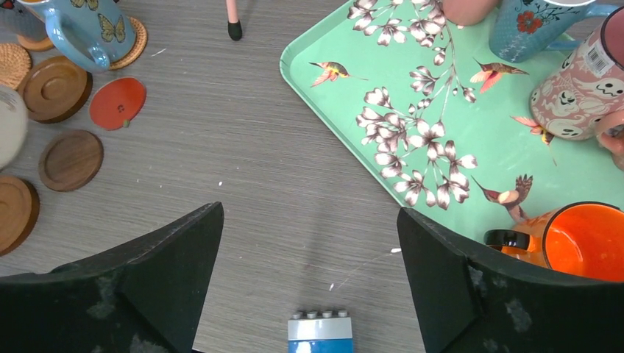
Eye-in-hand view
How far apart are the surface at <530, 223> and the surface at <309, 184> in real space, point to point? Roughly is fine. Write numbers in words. Nine inches
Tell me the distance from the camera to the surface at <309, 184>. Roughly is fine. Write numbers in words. Fifteen inches
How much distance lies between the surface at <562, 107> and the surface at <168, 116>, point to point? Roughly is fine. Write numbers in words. Nineteen inches
